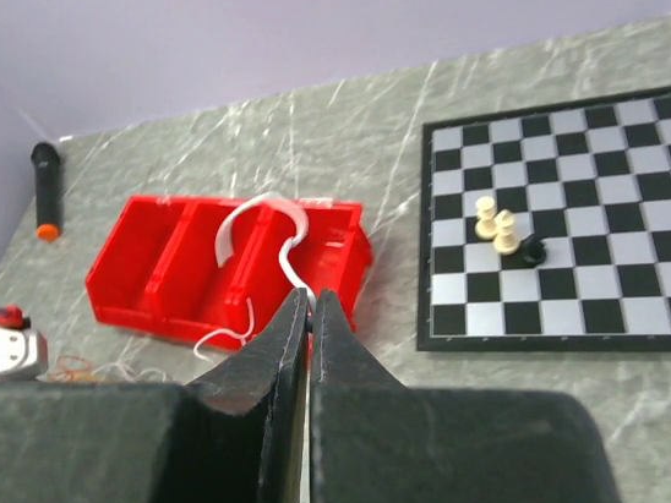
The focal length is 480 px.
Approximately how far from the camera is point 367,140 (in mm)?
699

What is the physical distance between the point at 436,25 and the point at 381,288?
403 mm

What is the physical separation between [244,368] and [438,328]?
43.8cm

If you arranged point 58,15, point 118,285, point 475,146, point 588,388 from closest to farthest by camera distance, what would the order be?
1. point 588,388
2. point 475,146
3. point 118,285
4. point 58,15

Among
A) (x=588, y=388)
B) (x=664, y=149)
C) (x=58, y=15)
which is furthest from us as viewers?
(x=58, y=15)

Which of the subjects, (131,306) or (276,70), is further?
(276,70)

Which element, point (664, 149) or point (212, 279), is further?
point (212, 279)

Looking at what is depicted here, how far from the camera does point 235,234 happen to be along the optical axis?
67.0cm

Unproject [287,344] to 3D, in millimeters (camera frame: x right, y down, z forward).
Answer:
(-10, 19, 98)

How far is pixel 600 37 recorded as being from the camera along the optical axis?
652 millimetres

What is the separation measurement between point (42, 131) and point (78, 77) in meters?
0.216

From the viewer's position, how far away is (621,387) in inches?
17.24

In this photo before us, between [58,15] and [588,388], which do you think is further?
[58,15]

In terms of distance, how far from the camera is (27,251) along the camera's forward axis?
2.765 feet

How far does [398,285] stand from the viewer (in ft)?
1.854

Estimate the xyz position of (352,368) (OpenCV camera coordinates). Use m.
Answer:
(0.003, 0.021, 0.086)

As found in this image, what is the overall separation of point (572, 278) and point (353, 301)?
226 mm

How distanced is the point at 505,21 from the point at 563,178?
0.916 feet

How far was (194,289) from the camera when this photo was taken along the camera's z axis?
0.639m

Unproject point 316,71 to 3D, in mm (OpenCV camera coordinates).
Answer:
(-32, -297, 785)

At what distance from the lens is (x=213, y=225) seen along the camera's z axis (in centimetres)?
64.7

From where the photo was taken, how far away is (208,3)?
70.4 centimetres

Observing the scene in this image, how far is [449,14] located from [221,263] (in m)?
0.479
